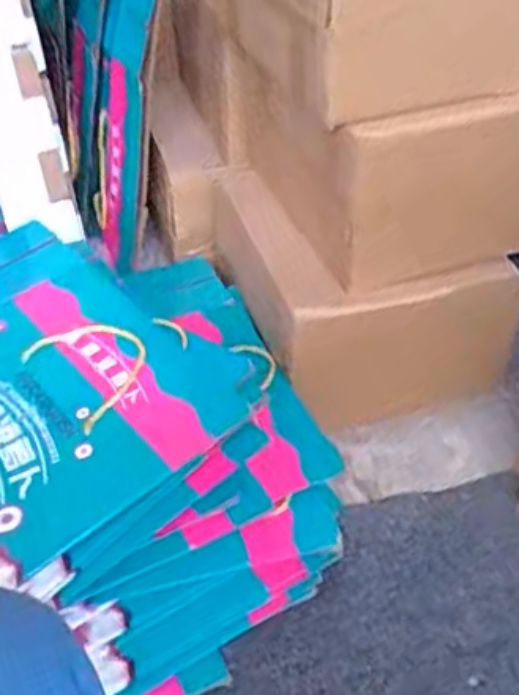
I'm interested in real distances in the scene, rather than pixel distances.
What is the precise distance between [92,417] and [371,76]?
43.6cm

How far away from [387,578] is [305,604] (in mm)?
94

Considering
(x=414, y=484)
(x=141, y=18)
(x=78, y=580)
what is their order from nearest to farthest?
(x=78, y=580)
(x=414, y=484)
(x=141, y=18)

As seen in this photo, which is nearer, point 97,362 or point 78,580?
point 78,580

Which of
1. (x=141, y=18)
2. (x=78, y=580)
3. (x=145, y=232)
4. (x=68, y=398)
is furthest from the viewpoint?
(x=145, y=232)

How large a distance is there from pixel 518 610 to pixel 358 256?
0.41 meters

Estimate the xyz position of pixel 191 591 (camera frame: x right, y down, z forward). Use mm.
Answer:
(-65, 234, 866)

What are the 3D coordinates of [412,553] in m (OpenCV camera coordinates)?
(0.166, 0.223, 0.976)

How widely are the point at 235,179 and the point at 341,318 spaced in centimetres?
32.3

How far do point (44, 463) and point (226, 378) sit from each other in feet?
0.62

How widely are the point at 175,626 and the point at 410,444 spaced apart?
1.317 ft

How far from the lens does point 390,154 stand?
0.95 metres

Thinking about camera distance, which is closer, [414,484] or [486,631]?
[486,631]

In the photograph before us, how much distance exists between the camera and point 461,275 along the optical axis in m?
1.07

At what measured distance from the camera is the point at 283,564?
89.2cm

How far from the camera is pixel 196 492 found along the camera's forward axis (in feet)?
2.72

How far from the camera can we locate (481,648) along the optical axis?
2.936ft

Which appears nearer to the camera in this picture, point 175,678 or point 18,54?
point 175,678

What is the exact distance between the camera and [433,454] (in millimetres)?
1106

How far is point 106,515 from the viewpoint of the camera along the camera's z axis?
2.567ft

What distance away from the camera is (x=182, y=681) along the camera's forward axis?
846mm

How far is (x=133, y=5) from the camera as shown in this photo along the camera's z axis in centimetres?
118.7

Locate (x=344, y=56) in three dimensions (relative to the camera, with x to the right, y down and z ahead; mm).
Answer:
(83, -282, 853)
